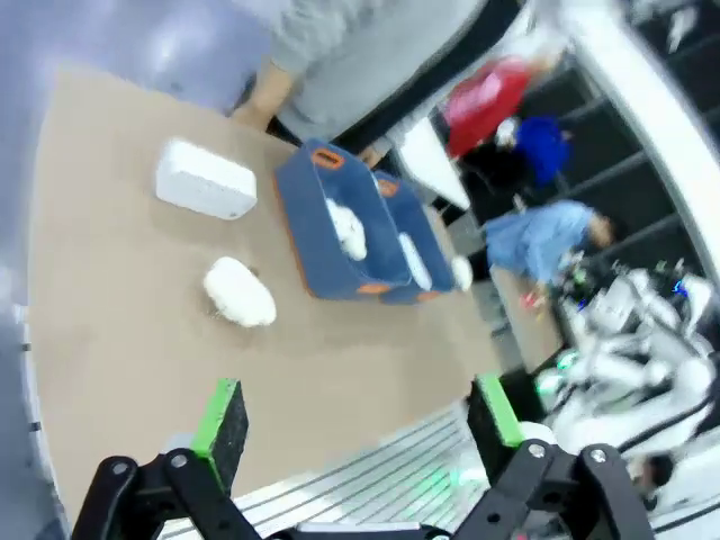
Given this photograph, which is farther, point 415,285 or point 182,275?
point 415,285

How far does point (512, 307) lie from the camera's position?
201.7cm

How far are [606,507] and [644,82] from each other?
3.977m

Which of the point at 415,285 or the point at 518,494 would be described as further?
the point at 415,285

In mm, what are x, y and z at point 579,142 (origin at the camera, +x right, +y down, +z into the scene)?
(1971, -1197, 3151)

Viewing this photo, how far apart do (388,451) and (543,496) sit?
2.637 ft

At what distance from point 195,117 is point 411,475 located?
2.816ft

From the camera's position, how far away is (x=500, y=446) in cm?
10.5

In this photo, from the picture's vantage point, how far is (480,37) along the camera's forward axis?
28.42 inches

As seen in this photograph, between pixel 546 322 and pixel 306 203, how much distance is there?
230.1 centimetres

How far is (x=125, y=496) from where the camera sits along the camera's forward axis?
77 millimetres

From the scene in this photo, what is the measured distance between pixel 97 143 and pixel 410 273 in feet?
1.835

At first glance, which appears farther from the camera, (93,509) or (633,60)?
(633,60)

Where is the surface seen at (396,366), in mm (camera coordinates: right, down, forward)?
(69, 169, 750)

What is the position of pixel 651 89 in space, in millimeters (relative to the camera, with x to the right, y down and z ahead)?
(2553, -1630, 2636)

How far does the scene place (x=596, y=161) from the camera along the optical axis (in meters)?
3.068

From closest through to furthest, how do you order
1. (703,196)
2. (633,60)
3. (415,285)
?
(415,285) < (703,196) < (633,60)

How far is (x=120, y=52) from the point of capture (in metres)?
1.521

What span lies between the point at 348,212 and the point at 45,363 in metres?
0.581

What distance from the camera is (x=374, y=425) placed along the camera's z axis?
2.047 ft

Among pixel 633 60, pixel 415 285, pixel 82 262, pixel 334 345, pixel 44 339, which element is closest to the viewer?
pixel 44 339

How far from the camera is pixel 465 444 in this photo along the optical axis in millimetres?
1084

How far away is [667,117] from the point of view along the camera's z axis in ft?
8.477
